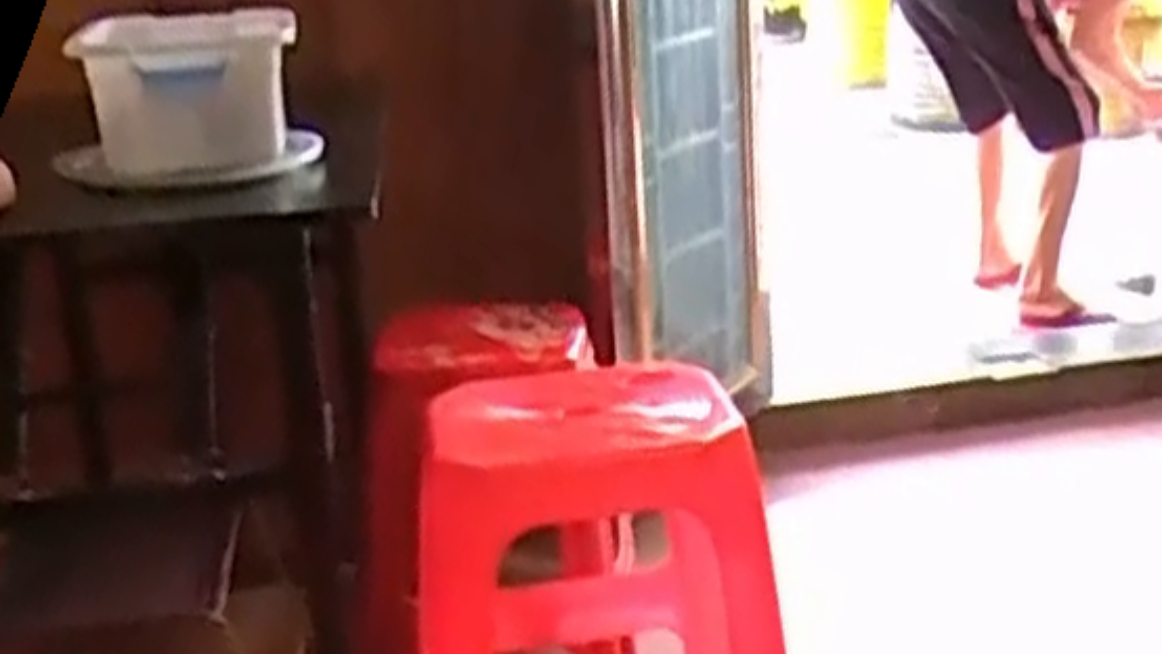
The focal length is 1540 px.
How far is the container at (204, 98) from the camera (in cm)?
145.7
